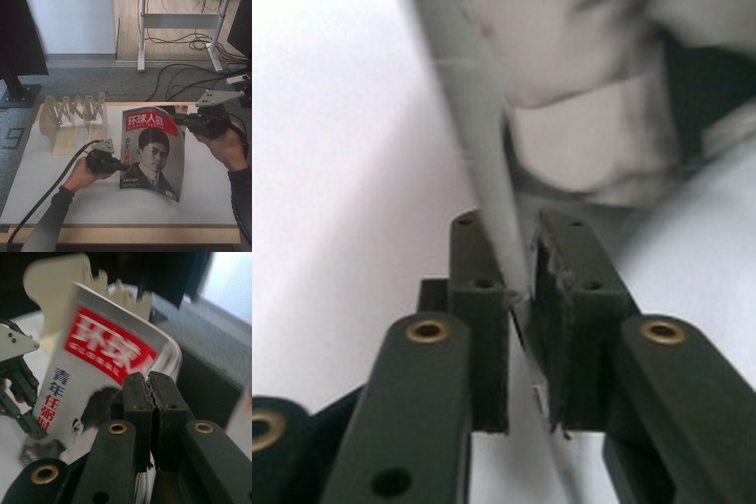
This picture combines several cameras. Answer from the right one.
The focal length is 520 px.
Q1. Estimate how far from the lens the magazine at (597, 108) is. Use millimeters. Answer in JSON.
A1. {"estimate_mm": 148}

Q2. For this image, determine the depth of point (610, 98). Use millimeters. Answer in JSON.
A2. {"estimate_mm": 150}

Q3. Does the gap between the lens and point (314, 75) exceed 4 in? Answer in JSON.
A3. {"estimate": true}

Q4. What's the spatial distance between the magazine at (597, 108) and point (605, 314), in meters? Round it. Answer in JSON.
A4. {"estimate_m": 0.08}

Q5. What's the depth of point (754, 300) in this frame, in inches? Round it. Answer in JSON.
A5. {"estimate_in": 9}

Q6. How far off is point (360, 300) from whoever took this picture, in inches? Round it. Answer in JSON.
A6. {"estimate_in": 7}

